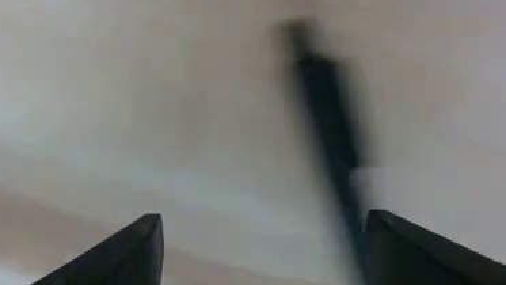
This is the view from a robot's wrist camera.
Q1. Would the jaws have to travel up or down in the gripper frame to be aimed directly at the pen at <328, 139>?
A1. up

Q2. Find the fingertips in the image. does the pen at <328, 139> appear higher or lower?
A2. higher

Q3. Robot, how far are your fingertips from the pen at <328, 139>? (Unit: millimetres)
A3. ~28 mm

